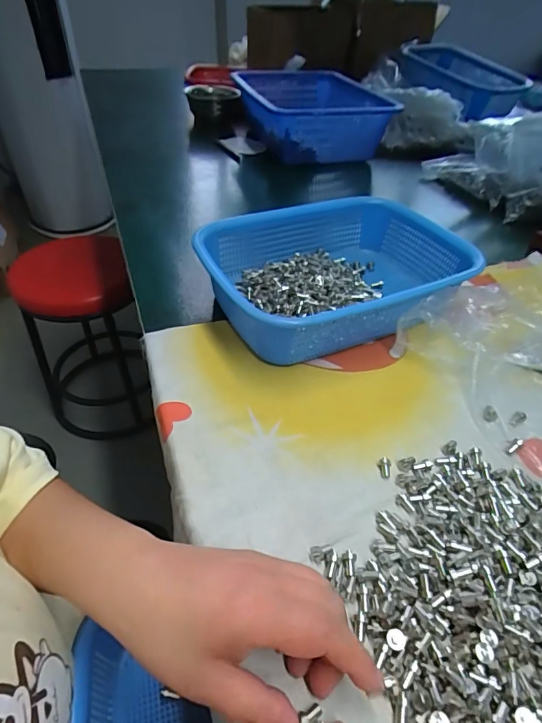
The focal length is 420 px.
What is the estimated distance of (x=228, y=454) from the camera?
0.34 m

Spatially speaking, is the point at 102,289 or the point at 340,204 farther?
the point at 102,289

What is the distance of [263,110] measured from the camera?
0.85m

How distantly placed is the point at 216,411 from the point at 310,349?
0.11m

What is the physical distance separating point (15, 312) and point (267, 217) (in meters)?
1.42

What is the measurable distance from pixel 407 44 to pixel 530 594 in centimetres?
123.3

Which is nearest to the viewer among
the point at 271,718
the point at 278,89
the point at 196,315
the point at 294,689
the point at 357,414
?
the point at 271,718

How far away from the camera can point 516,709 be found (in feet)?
0.72

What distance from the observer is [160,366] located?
16.24 inches

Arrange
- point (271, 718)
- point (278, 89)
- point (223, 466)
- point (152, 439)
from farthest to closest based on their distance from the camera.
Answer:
point (152, 439)
point (278, 89)
point (223, 466)
point (271, 718)

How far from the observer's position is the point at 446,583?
0.869 feet

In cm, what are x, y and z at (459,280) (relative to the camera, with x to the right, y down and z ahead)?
(18.9, -8.1, 42.1)

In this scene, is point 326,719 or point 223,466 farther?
point 223,466

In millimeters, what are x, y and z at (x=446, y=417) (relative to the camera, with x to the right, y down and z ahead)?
(157, 50, 375)

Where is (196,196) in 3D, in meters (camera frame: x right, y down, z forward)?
(-0.132, -0.289, 0.739)

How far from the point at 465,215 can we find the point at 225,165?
478 mm

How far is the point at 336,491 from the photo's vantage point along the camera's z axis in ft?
1.05

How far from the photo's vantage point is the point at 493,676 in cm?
22.8

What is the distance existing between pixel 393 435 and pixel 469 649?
156mm

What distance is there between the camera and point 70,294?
0.98m

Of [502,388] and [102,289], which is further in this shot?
[102,289]

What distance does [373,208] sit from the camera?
1.793 feet

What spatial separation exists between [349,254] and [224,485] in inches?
15.09
